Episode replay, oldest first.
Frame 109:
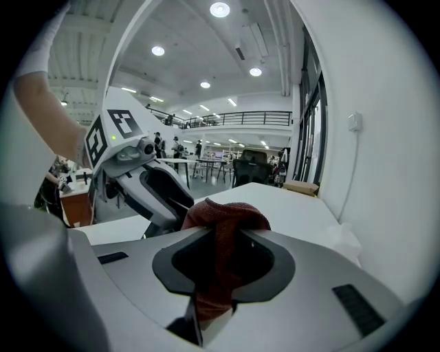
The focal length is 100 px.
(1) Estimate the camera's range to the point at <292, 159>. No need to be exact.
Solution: 12 ft
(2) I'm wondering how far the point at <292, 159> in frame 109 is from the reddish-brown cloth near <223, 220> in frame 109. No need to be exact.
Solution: 15 ft
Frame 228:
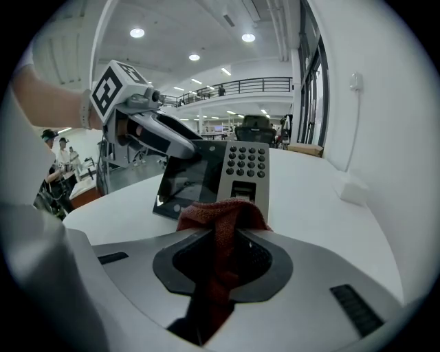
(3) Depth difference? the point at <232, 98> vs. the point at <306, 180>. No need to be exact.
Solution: 15 ft
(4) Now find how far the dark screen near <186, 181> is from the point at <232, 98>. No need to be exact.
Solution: 20 ft
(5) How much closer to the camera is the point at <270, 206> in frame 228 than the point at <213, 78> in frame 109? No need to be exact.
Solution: 14 ft
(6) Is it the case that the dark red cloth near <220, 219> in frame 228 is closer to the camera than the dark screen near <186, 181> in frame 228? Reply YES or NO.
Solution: YES
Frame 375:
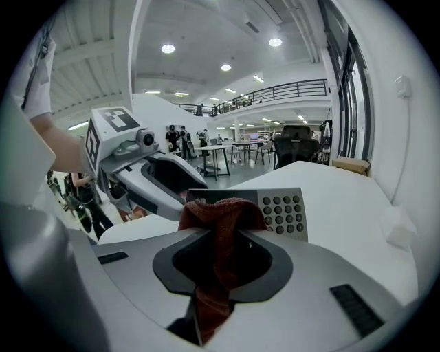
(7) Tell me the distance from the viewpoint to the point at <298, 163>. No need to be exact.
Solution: 2 ft
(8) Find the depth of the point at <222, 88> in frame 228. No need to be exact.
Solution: 16 ft
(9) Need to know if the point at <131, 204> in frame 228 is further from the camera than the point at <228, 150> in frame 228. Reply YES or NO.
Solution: YES
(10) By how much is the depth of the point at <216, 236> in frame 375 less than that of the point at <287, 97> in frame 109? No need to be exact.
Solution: 13 ft
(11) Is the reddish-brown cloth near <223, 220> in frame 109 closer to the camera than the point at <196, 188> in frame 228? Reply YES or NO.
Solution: YES
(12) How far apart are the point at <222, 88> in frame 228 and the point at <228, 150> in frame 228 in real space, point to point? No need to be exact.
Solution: 21 ft
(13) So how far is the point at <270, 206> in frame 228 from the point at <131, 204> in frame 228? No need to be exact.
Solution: 1 ft
